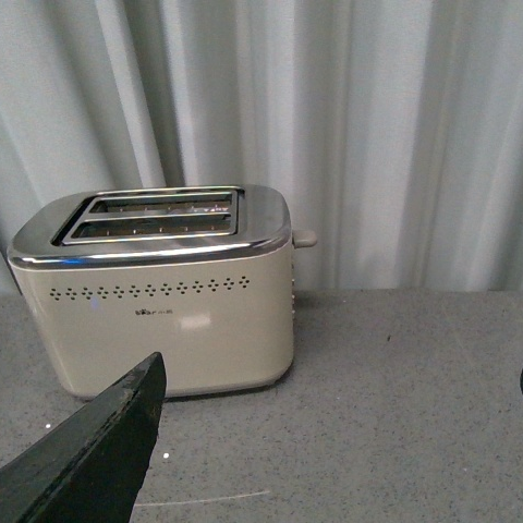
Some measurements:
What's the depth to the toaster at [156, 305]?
37.7 cm

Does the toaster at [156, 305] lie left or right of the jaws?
left

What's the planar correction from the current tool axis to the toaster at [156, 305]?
left by 13.3 cm, down by 14.9 cm

